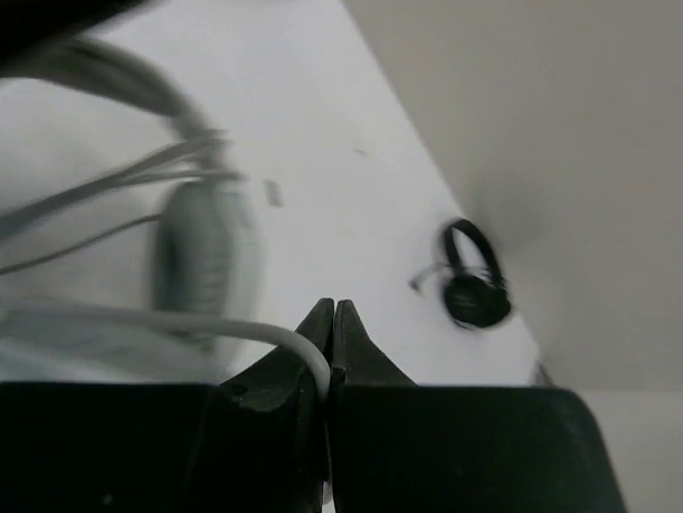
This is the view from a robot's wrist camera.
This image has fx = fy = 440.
- Give me the direct distance from the spot at pixel (577,363) to the blurred oval earcup at (202,244).
- Somewhere around 79 centimeters.
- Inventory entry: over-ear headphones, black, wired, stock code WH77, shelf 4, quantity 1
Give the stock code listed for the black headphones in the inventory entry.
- WH77
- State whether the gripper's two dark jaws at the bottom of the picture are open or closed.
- Closed, or nearly so
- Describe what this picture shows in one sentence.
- A tilted, blurry view past dark gripper jaws shows a white surface with black headphones near its far edge and a larger, pale, blurred headphone-like object with cables at the left.
- How far is the blurred oval earcup at (202,244) from me, looking through this camera?
- Approximately 27 centimeters.
